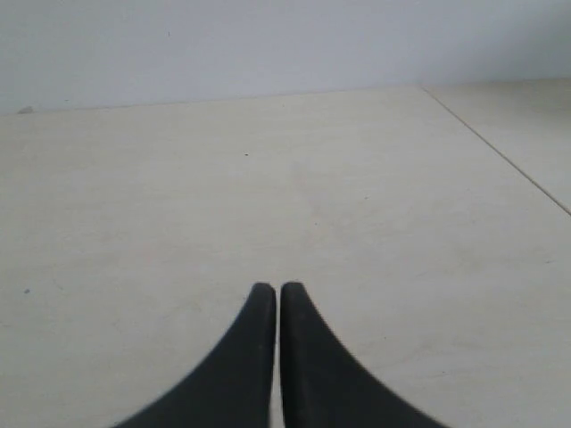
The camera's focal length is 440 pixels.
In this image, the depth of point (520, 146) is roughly 54.0 cm.
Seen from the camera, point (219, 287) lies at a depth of 34.7 cm.
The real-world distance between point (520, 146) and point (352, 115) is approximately 21.4 cm.
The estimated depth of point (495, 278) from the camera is 35.4 cm.
